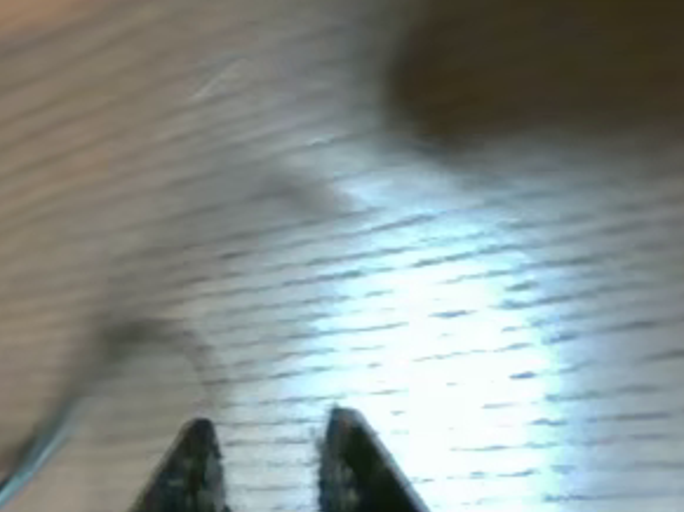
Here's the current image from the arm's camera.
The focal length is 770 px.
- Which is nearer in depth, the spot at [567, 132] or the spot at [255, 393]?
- The spot at [567, 132]
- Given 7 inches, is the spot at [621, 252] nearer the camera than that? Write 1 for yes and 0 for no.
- 1
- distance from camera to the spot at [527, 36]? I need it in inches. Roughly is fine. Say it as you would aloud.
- Four inches
